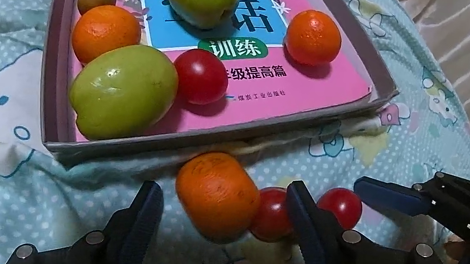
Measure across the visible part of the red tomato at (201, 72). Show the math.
True size ≈ 2.9 cm
Edge pixels: (199, 48), (204, 105)
Size in pixels = √((204 - 199)² + (105 - 48)²) = 57 px
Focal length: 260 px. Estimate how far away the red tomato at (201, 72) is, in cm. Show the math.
Distance from the camera = focal length · true size / size in pixels = 260 · 2.9 / 57 = 13.2 cm
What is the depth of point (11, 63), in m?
0.11
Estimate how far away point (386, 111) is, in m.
0.18
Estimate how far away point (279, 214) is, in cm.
11.8
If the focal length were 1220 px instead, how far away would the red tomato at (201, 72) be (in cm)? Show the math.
Distance from the camera = focal length · true size / size in pixels = 1220 · 2.9 / 57 = 62.1 cm
